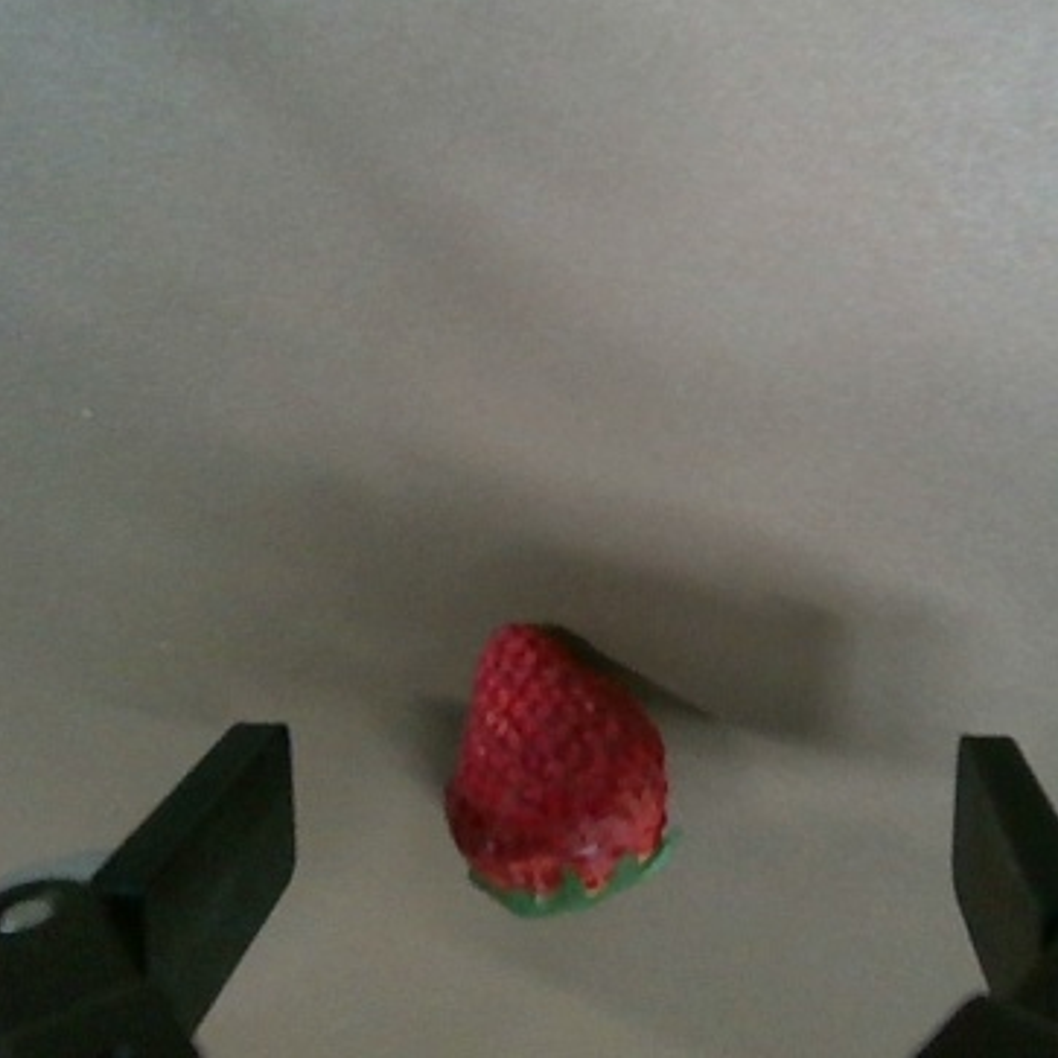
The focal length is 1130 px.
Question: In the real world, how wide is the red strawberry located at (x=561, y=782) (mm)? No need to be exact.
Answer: Roughly 28 millimeters

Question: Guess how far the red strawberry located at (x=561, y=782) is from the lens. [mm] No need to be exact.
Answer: Roughly 149 millimeters

